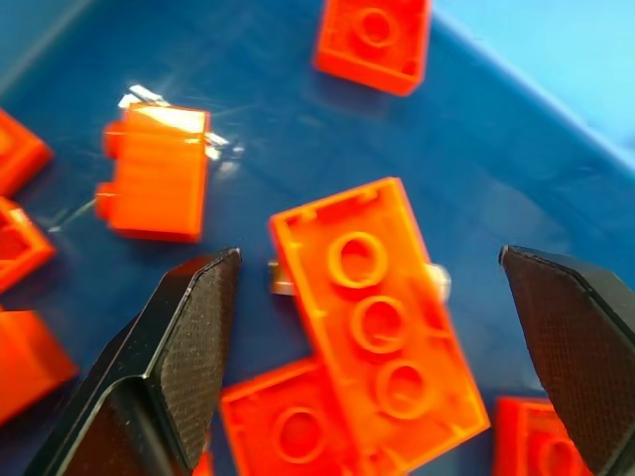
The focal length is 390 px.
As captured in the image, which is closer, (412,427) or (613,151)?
(412,427)

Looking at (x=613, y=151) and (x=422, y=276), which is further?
(x=613, y=151)

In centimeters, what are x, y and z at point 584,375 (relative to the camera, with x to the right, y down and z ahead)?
(4.8, 2.5, 6.9)

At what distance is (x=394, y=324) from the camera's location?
0.087 metres

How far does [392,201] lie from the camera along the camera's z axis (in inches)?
3.69

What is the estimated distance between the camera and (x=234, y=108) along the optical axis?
12.0 centimetres

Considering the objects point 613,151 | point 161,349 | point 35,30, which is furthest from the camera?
point 613,151

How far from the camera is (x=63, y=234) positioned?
102 mm

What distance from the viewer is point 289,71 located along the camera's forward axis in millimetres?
126

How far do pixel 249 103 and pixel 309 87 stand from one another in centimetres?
2.0

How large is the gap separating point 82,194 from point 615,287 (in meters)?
0.123

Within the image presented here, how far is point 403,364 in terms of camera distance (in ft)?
0.272

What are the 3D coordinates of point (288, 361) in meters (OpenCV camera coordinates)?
(-0.007, 0.034, 0.106)

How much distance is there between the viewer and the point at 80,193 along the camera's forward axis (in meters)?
0.105

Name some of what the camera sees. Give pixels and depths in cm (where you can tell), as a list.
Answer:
- long orange brick (375, 311): 8.8 cm
- small silver-grey battery (278, 278)

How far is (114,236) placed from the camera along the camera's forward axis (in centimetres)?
10.5

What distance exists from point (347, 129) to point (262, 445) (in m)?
0.094

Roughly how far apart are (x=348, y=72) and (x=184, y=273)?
0.082 m
